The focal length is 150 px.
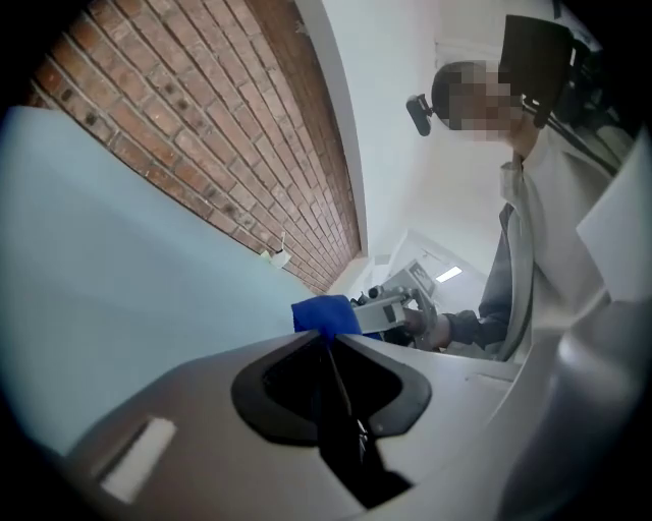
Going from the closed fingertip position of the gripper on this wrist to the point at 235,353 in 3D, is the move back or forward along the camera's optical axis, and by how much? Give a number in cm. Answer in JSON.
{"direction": "back", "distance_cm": 4.6}

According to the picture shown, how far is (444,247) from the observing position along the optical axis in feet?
6.170

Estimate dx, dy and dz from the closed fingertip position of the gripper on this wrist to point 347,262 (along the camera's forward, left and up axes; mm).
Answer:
(1733, -258, 13)

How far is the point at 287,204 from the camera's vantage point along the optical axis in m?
0.692

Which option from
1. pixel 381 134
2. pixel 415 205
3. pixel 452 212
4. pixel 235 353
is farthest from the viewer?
pixel 415 205

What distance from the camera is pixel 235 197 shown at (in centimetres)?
48.6

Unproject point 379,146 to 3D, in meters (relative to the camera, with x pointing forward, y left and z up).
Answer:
(0.720, -0.298, 0.628)

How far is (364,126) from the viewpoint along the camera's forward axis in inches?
21.75

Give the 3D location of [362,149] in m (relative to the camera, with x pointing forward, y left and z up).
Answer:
(0.636, -0.173, 0.525)

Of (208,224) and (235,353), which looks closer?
(235,353)

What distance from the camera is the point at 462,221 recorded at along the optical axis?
66.65 inches

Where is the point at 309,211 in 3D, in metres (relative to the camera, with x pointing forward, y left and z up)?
(0.834, 0.093, 0.265)

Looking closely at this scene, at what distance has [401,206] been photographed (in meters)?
1.687

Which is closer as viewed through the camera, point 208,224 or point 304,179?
point 208,224

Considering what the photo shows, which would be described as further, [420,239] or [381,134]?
[420,239]

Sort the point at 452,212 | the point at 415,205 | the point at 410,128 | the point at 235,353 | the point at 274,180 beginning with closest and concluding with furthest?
1. the point at 235,353
2. the point at 274,180
3. the point at 410,128
4. the point at 452,212
5. the point at 415,205

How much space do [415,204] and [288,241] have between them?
80.93 inches

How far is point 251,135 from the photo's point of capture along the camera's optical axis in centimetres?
39.6

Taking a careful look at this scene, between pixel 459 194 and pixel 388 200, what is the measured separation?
4.197ft

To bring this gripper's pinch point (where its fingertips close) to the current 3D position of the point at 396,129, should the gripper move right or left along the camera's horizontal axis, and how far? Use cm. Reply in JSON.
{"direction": "right", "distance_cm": 43.1}

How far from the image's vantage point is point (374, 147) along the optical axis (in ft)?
2.273

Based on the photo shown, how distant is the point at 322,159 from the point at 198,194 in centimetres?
57.2

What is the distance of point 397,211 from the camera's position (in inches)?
65.65

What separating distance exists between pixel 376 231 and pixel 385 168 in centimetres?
64.3

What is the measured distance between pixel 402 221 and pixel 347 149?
1.816 meters

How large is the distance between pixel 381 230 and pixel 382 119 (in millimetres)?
1093

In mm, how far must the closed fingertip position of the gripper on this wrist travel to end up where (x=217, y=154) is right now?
556
